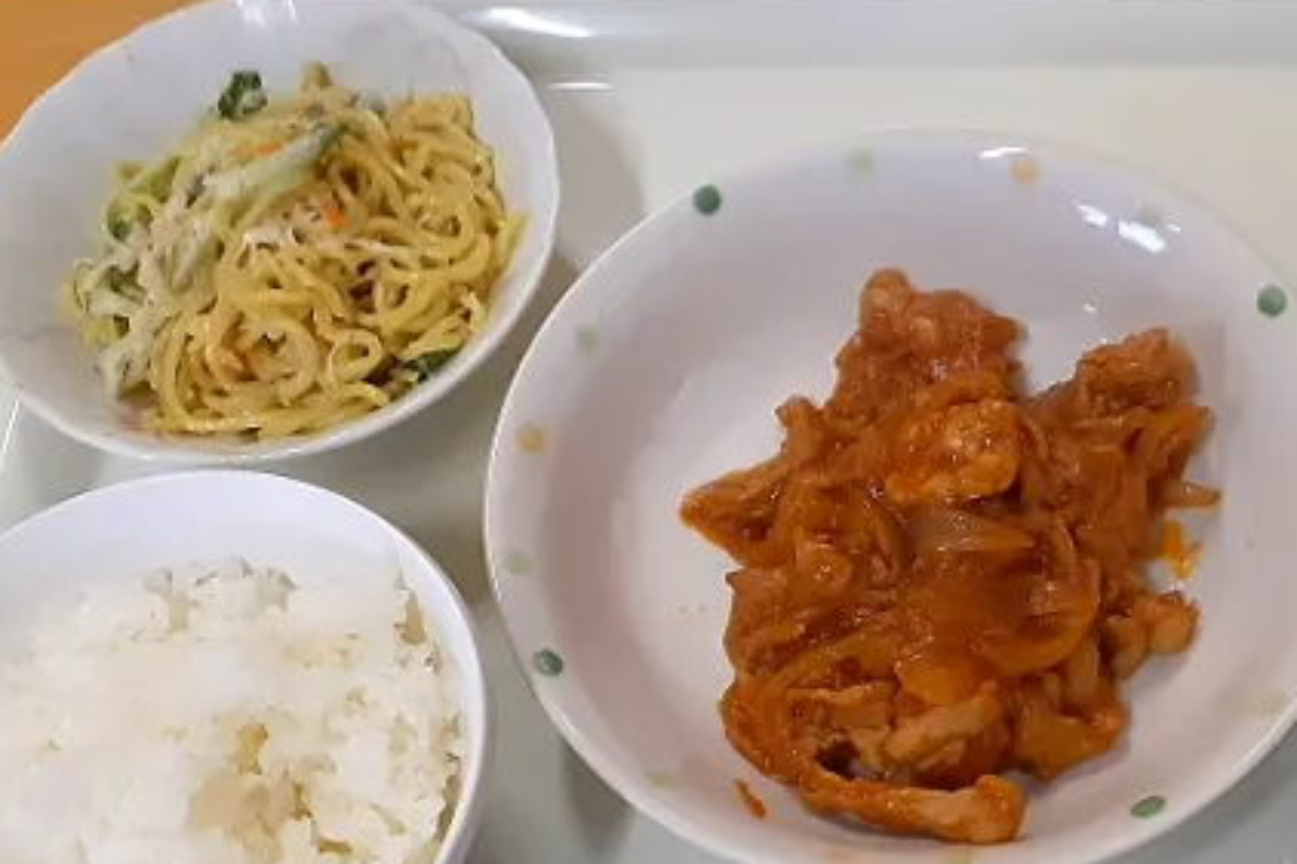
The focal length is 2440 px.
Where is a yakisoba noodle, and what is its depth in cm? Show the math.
Pixel: (296, 259)
Endpoints: (96, 345), (493, 170)
Span in pixels = √((493 - 96)² + (345 - 170)²) = 434 px
Physical span ≈ 9.1 cm
Distance = focal length · physical span / span in pixels = 2440 · 9.1 / 434 = 51.2 cm
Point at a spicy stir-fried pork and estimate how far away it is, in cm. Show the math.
Pixel: (951, 567)
Endpoints: (816, 807), (1141, 333)
Span in pixels = √((1141 - 816)² + (807 - 333)²) = 575 px
Physical span ≈ 10.9 cm
Distance = focal length · physical span / span in pixels = 2440 · 10.9 / 575 = 46.3 cm
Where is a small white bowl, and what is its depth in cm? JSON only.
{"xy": [776, 336], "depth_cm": 51.9}
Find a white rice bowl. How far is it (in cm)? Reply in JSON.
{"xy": [201, 794], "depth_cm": 43.7}
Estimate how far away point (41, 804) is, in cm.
43.6
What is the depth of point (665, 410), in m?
0.509
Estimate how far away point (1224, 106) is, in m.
0.557
